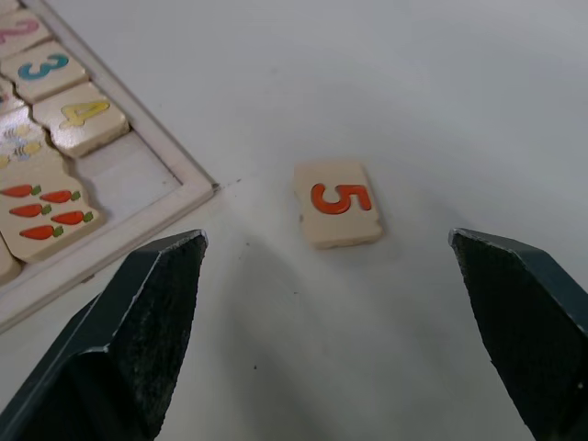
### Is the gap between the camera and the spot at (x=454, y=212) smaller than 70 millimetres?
no

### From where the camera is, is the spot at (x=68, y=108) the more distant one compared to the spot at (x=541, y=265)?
yes

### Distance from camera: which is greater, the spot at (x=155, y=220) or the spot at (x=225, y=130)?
the spot at (x=225, y=130)

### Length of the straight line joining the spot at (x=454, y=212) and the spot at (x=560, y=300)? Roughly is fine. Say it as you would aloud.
sixty-nine millimetres

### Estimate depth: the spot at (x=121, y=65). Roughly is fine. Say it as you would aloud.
one hundred seventy-two millimetres

